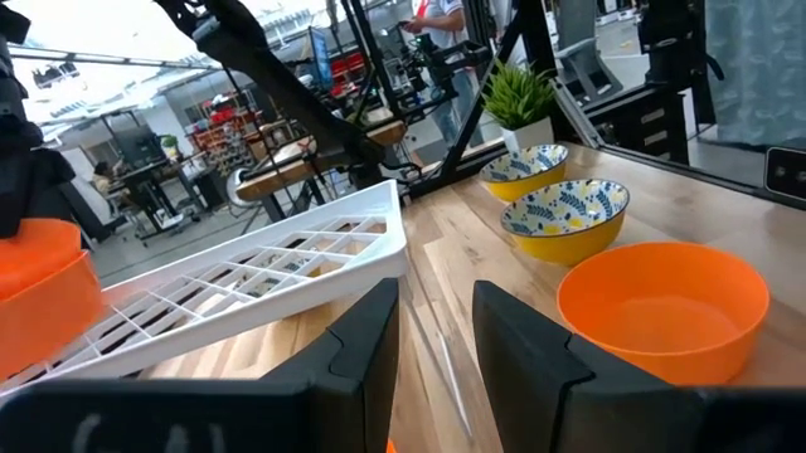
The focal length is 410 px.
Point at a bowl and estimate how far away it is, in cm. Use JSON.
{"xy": [563, 220], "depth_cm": 45.7}
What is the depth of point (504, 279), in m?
0.43
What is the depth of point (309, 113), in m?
0.65
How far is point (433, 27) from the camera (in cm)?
247.6
